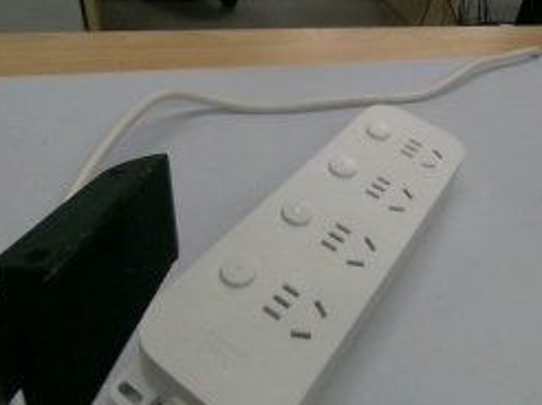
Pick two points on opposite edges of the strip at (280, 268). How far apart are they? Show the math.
True span ≈ 6.7 cm
Edges: (228, 233), (358, 320)
Apparent span = sqrt((358 - 228)^2 + (320 - 233)^2) = 156 px
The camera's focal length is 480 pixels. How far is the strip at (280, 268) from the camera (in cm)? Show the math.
Distance from the camera = focal length * true span / apparent span = 480 * 6.7 / 156 = 20.6 cm
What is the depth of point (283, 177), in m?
0.287
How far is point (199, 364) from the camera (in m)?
0.166
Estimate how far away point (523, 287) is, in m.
0.257
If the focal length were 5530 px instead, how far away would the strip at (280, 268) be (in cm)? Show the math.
Distance from the camera = focal length * true span / apparent span = 5530 * 6.7 / 156 = 237.5 cm
